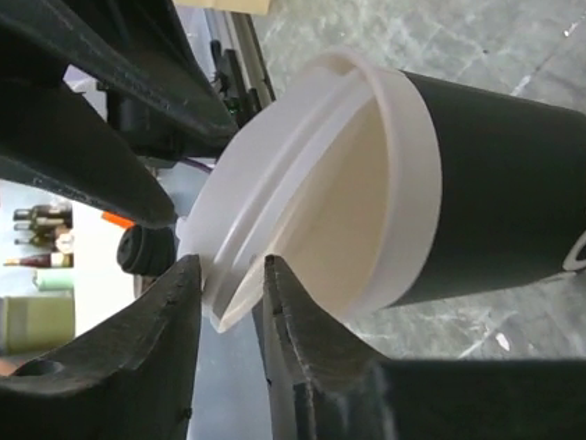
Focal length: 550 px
please estimate depth for the spot at pixel (383, 131) 0.14 m
Tell me the distance from the viewpoint to the spot at pixel (192, 3). 0.49 m
Tell me how far it is between the spot at pixel (383, 131) and the spot at pixel (98, 230). 2.68 m
How far away from the viewer does the spot at pixel (121, 284) sit? 2.56 m
How far off is the spot at pixel (517, 46) from whoever took this picture? 0.24 m
Using depth, how far is the spot at pixel (121, 284) from the spot at pixel (517, 46)? 2.52 m
How far away does the spot at pixel (32, 329) sit from the point where this was shot? 2.33 m
What's the as-the-crow-flies distance from the spot at pixel (16, 334) to the spot at pixel (32, 329)? 0.07 m
